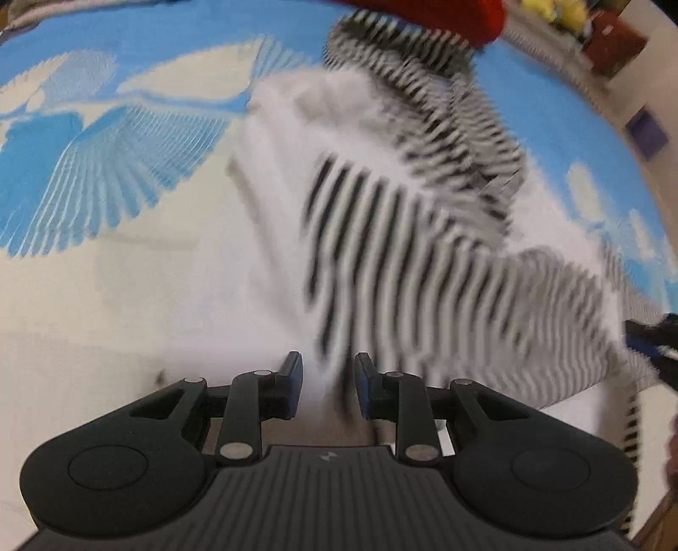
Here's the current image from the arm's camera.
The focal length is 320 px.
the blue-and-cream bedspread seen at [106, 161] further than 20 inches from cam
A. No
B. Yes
A. No
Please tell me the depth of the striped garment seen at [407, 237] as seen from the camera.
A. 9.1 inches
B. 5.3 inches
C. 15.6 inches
A. 9.1 inches
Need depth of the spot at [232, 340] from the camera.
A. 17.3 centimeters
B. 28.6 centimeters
A. 17.3 centimeters
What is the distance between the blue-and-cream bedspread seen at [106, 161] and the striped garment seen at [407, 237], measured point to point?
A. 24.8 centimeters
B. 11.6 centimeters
A. 24.8 centimeters
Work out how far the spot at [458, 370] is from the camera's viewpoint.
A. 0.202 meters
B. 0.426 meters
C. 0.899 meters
A. 0.202 meters
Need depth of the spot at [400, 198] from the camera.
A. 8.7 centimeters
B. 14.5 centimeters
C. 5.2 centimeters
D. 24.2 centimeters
D. 24.2 centimeters
